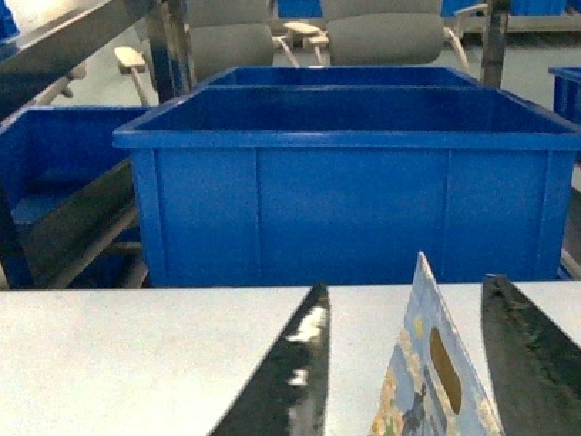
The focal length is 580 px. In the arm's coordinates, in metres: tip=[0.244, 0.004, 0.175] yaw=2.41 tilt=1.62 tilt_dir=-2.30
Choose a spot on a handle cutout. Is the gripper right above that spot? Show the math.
Handle cutout: at (446, 371)
Where the gripper would land: below the picture
Offset right in the picture ≈ 0.032 m
Offset up in the picture ≈ 0.123 m
Picture right, in the arm's axes = (cos(yaw), sin(yaw)) = (cos(2.41), sin(2.41)) = (-0.744, 0.668)
Picture up, in the arm's axes = (-sin(yaw), cos(yaw)) = (-0.668, -0.744)
Move = offset right × picture right + offset up × picture up = 0.032 × (-0.744, 0.668) + 0.123 × (-0.668, -0.744) = (-0.106, -0.070) m
Goal = tip + move = (0.244, 0.004) + (-0.106, -0.070) = (0.138, -0.066) m
Length of the move = √((-0.106)² + (-0.070)²) = 0.127 m
Lined up (within 0.02 m)? 0.127 ≥ 0.02, so no
